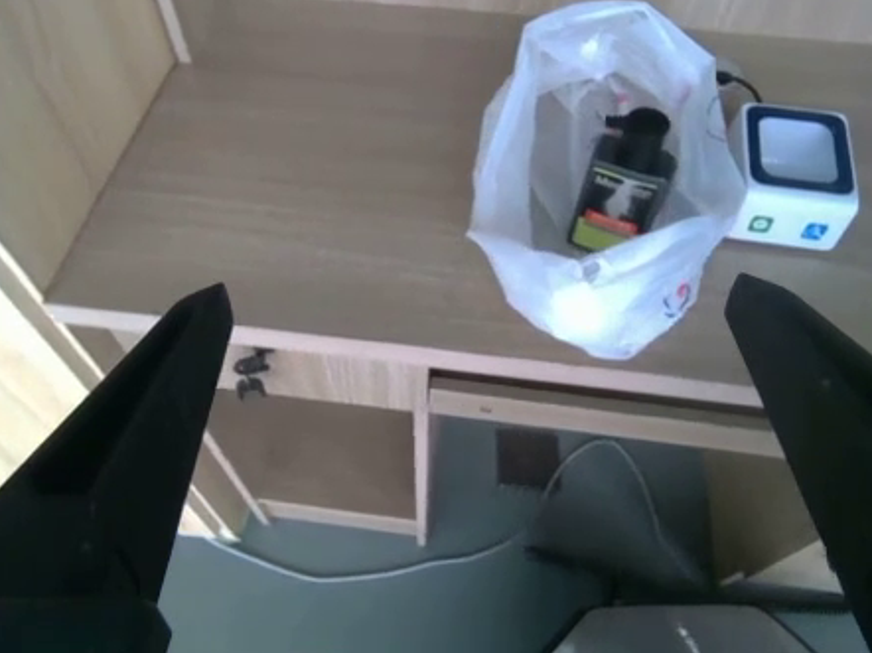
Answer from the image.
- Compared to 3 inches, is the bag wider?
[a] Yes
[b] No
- [a]
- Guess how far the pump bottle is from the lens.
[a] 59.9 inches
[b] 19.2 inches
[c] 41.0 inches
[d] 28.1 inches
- [b]
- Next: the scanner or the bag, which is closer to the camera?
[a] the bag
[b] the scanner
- [a]
